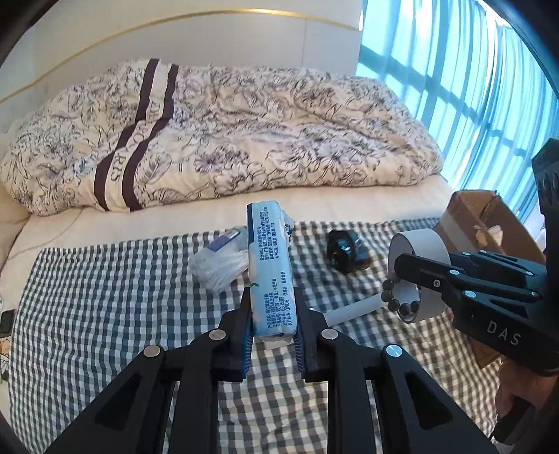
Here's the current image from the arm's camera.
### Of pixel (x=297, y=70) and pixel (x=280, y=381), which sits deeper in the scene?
Pixel (x=297, y=70).

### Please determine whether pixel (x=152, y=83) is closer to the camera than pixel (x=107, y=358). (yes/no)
No.

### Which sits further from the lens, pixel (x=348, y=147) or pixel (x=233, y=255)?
Pixel (x=348, y=147).

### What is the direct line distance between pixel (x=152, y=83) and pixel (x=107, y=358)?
76.6 centimetres.

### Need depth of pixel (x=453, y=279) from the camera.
8.5 centimetres.

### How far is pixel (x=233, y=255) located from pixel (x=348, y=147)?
39.2 centimetres.

